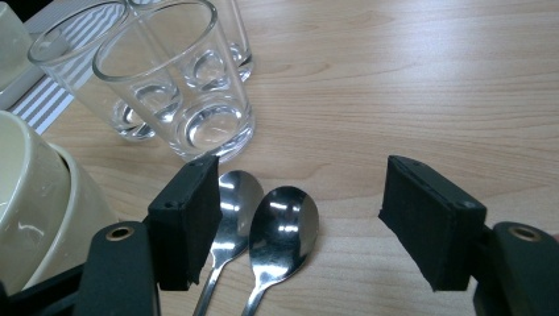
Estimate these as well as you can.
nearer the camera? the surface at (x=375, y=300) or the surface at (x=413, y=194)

surface at (x=413, y=194)

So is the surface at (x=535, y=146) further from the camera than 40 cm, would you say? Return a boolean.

false

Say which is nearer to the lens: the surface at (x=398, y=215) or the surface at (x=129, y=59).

surface at (x=398, y=215)

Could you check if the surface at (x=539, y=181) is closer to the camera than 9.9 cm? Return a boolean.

false

